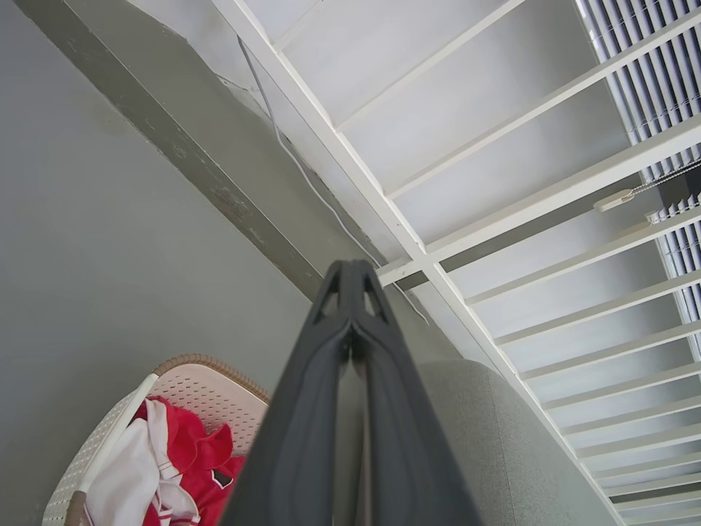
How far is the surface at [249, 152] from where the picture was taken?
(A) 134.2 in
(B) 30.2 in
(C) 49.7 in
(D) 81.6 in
B
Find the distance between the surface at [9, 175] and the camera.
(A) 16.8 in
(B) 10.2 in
A
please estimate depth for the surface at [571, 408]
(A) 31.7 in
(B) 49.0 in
B
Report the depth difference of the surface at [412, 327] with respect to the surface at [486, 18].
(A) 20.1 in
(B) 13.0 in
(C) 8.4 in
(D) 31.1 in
A
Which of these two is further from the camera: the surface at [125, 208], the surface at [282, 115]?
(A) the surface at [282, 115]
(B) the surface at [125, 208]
A
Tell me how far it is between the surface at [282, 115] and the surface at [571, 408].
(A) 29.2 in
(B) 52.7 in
B
